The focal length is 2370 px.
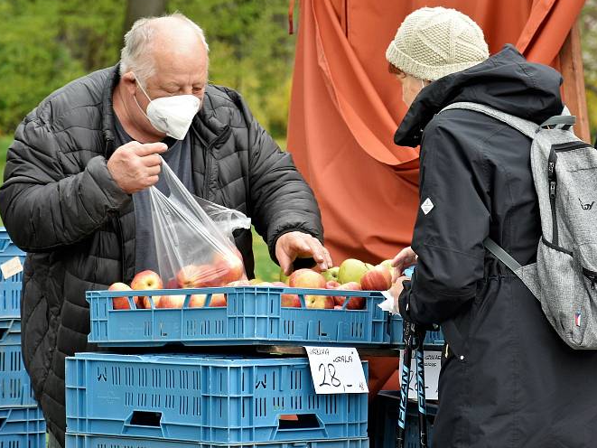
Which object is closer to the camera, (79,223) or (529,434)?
(529,434)

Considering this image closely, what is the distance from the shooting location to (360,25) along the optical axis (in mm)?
11423

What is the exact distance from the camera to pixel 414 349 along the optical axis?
7430mm

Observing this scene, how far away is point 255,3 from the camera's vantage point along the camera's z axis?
48.8 metres

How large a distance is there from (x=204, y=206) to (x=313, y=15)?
3393 mm

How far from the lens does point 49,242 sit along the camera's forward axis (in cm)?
800

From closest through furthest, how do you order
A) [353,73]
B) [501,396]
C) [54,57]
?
[501,396] → [353,73] → [54,57]

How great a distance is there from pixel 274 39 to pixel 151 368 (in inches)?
1713

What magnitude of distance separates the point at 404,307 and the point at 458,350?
0.29 metres

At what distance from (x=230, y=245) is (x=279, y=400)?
1536 mm

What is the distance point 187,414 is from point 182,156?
2.04 m

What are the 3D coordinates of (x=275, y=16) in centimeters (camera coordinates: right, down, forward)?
(-59, -521, 5954)

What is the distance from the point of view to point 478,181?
6.33 metres

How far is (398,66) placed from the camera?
7.40 m

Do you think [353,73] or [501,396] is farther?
[353,73]

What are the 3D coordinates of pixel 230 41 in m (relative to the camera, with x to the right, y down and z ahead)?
(-1.52, -4.10, 53.06)

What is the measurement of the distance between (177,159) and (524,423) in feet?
8.76

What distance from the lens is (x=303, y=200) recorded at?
356 inches

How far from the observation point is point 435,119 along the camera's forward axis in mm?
6466

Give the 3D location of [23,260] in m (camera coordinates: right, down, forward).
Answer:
(-1.35, 0.18, 11.65)

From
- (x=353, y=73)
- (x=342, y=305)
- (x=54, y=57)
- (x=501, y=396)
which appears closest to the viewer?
(x=501, y=396)

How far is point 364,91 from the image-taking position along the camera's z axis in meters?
11.3
